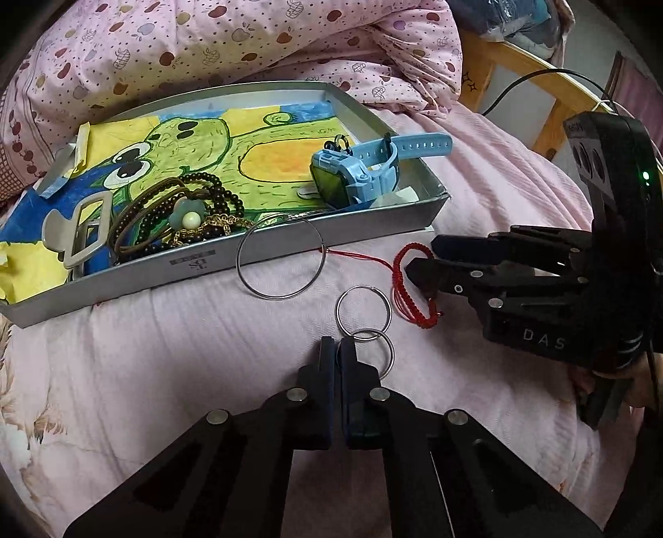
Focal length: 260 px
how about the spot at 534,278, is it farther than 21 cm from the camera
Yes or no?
no

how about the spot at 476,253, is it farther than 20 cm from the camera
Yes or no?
no

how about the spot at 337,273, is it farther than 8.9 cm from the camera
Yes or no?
yes

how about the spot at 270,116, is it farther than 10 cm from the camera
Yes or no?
yes

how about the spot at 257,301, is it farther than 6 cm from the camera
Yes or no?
yes

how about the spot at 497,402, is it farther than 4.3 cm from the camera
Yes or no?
yes

